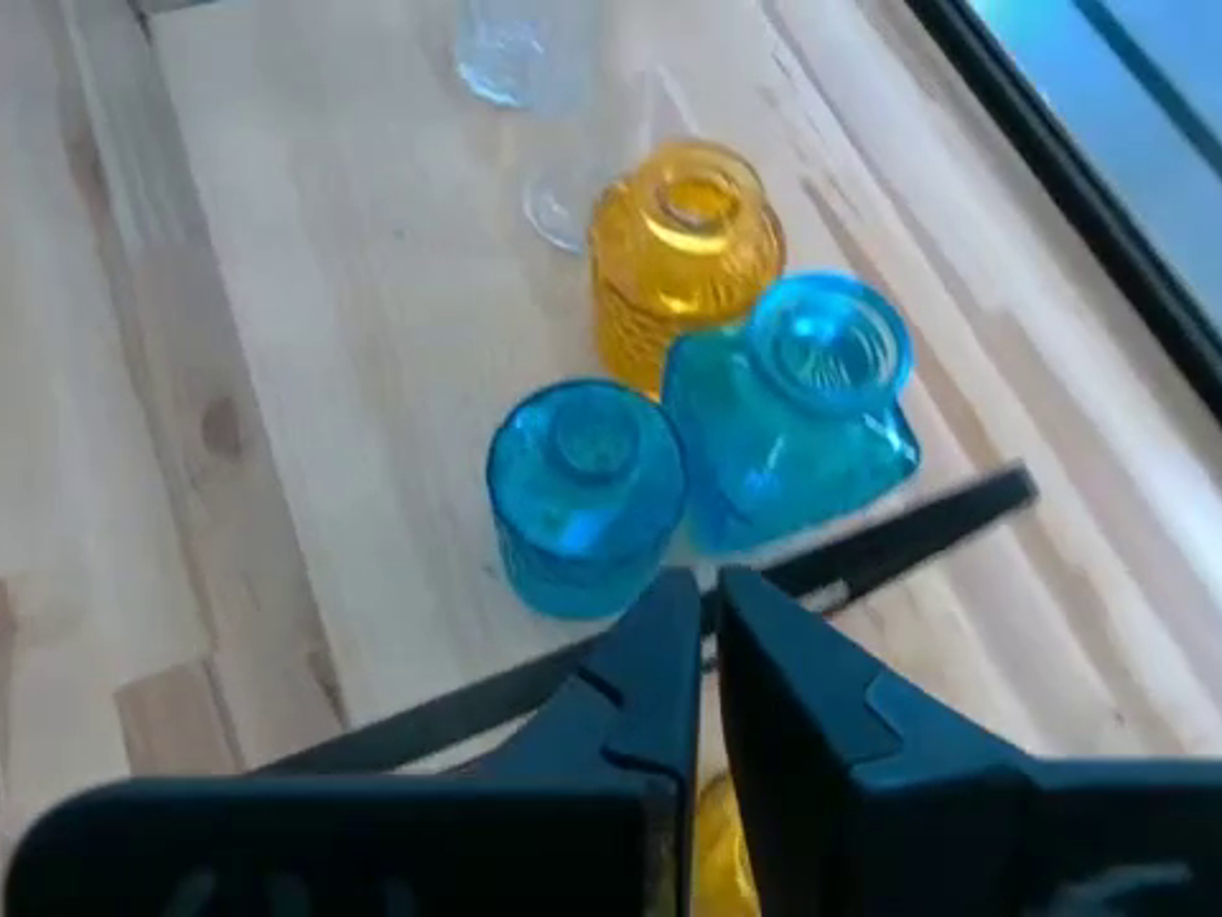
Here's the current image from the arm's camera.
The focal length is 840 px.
I'm curious, is the blue vase located at (785, 380) narrower than 30mm?
no
If the amber vase located at (688, 253) marks the destination, how far should the blue vase located at (785, 380) travel left/right, up/down and forward/back as the camera sees it?
24mm left, 48mm up, 50mm forward
